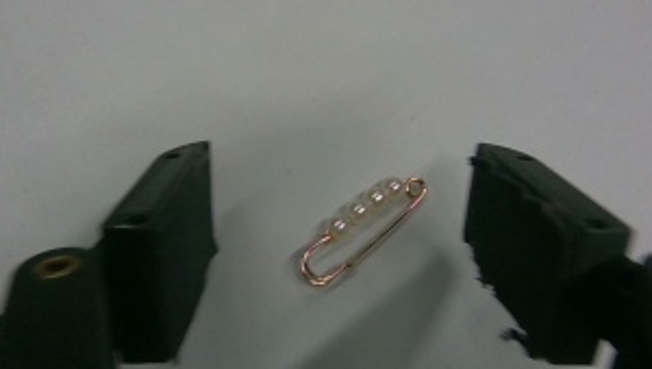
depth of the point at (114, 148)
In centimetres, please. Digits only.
12.0

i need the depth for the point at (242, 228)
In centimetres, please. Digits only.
11.4

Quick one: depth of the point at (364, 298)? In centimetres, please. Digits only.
11.1

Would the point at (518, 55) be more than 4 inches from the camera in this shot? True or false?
True.

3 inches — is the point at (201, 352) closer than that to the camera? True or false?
False.

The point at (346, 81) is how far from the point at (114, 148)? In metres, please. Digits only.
0.067

